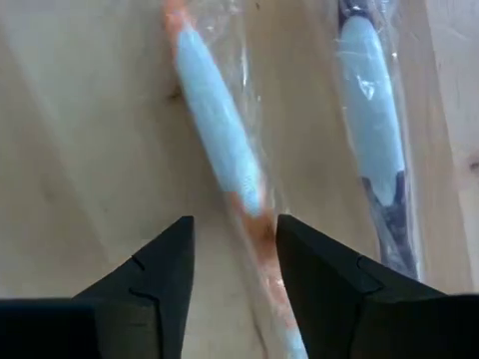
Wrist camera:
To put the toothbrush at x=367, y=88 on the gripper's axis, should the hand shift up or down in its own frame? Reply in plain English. Shift up.
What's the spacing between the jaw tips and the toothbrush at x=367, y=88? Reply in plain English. Looks like 6 cm.
